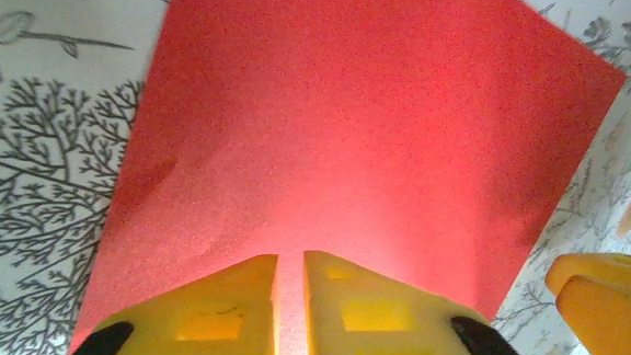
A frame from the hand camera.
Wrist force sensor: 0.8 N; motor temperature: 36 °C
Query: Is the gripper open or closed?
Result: Nearly closed, small gap
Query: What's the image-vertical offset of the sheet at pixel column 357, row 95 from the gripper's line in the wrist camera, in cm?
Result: A correction of 3.3 centimeters up.
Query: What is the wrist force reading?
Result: 0.8 N
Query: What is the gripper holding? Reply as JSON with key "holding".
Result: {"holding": null}
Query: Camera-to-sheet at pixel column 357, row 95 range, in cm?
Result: Looks like 10.0 centimeters.
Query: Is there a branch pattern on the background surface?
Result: Yes
